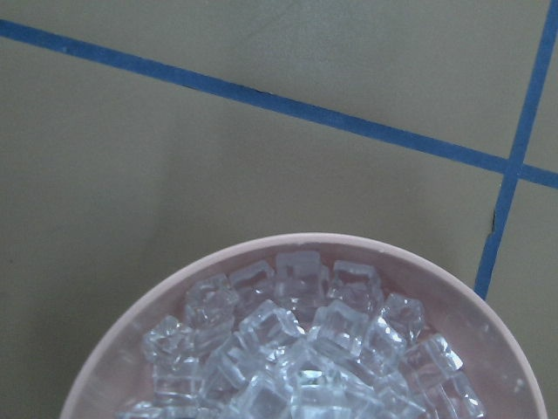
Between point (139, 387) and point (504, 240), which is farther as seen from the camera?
point (504, 240)

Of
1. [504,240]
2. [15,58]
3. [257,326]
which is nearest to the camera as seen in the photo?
[257,326]

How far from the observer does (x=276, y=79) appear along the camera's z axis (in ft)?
0.821

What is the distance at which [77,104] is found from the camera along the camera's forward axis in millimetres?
243

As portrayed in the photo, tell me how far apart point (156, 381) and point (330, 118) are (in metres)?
0.179

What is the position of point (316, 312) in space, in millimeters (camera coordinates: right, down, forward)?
(19, 52, 203)

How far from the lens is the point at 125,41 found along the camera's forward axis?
24.4 cm

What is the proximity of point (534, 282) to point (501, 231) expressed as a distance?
0.132ft

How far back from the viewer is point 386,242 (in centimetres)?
25.8

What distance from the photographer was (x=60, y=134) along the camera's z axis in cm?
24.3

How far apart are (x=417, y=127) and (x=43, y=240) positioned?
0.794 feet

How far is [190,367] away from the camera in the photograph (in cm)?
20.6

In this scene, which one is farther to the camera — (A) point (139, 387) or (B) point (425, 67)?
(B) point (425, 67)

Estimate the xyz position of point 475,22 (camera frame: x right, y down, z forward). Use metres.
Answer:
(0.125, -0.119, 0.257)

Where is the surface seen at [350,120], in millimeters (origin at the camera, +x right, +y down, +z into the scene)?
(44, -55, 254)

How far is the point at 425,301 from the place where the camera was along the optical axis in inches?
8.01

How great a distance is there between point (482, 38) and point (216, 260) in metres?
0.226

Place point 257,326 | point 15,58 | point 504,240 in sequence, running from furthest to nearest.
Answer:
point 504,240 → point 15,58 → point 257,326

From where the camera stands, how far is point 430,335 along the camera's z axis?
0.210 metres

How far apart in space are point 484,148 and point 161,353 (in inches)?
8.98

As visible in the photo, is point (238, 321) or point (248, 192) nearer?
point (238, 321)

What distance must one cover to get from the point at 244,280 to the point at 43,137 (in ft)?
0.497

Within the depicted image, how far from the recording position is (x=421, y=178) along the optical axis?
0.846ft
